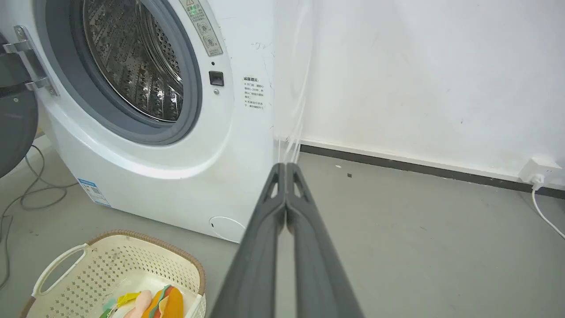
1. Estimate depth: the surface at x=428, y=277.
That's 0.578 m.
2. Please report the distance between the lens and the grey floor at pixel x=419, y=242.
Looks like 0.660 m.
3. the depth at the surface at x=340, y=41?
0.703 m or so.
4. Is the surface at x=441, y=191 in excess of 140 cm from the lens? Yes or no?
no
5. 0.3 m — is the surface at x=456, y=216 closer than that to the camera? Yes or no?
no
